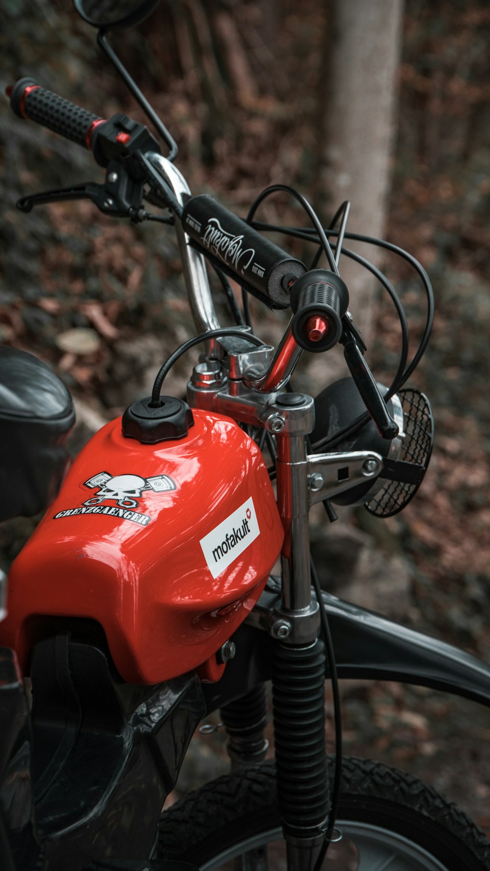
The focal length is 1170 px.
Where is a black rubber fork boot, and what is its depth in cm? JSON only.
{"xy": [300, 738], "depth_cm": 125.6}
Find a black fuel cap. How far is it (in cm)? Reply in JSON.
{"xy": [157, 420], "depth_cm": 115.0}
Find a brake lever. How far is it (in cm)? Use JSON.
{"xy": [100, 195], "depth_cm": 134.3}
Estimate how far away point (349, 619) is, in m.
1.348
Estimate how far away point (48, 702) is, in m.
1.140
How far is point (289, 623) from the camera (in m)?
1.237
